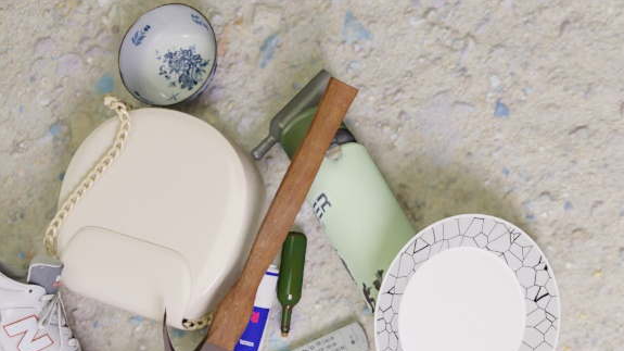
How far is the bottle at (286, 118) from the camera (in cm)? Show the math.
Opposite edges: (250, 154), (331, 75)
Real span parallel to the image plane ≈ 11.6 cm
Span in pixels = √((331 − 250)² + (154 − 75)²) = 113 px
Focal length ≈ 1000 px
Depth = focal length × real span / span in pixels = 1000 × 11.6 / 113 = 102.7 cm
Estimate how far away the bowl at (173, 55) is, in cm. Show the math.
Opposite edges: (168, 4), (168, 107)
Real span parallel to the image plane ≈ 11.0 cm
Span in pixels = 107 − 4 = 103 px
Depth = focal length × real span / span in pixels = 1000 × 11.0 / 103 = 106.8 cm
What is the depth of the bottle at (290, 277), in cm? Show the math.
Opposite edges: (294, 230), (284, 337)
Real span parallel to the image plane ≈ 10.8 cm
Span in pixels = √((294 − 284)² + (337 − 230)²) = 107 px
Depth = focal length × real span / span in pixels = 1000 × 10.8 / 107 = 100.9 cm
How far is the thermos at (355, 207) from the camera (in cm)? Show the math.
Opposite edges: (297, 113), (389, 266)
Real span parallel to the image plane ≈ 17.2 cm
Span in pixels = √((389 − 297)² + (266 − 113)²) = 179 px
Depth = focal length × real span / span in pixels = 1000 × 17.2 / 179 = 96.1 cm
